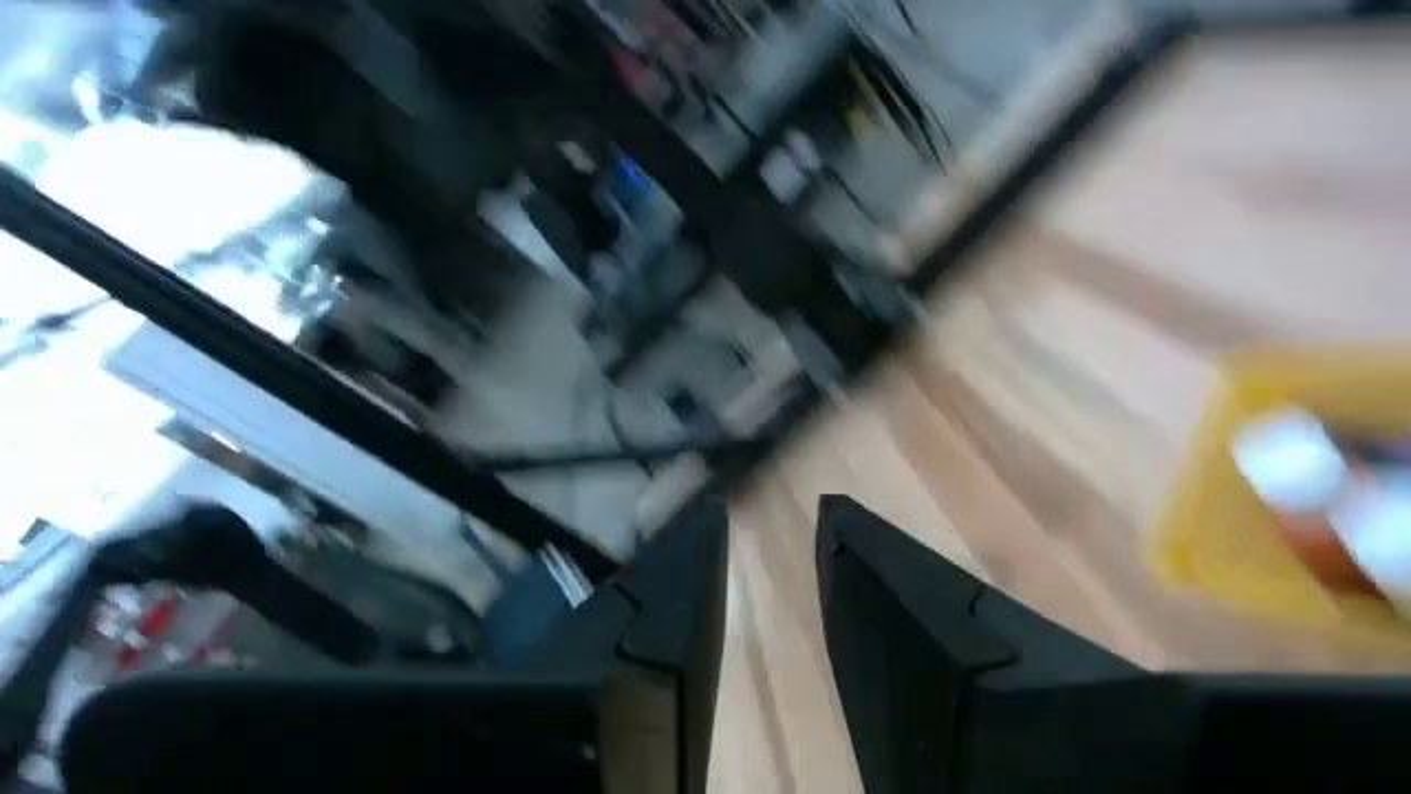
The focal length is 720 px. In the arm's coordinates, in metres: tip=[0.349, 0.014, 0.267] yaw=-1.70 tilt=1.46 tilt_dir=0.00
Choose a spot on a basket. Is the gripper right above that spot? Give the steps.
Basket: at (1222, 554)
Where the gripper would land: below the image
Error right in the image ≈ 0.036 m
Error up in the image ≈ 0.148 m
Image right, in the arm's axes = (cos(yaw), sin(yaw)) = (cos(-1.70), sin(-1.70)) = (-0.129, -0.992)
Image up, in the arm's axes = (-sin(yaw), cos(yaw)) = (0.992, -0.129)
Move = error right * image right + error up * image up = 0.036 * (-0.129, -0.992) + 0.148 * (0.992, -0.129) = (0.142, -0.055) m
Target = tip + move = (0.349, 0.014) + (0.142, -0.055) = (0.491, -0.041) m
Distance to move = sqrt(0.142^2 + (-0.055)^2) = 0.152 m
Lined up (within 0.02 m)? 0.152 >= 0.02, so no
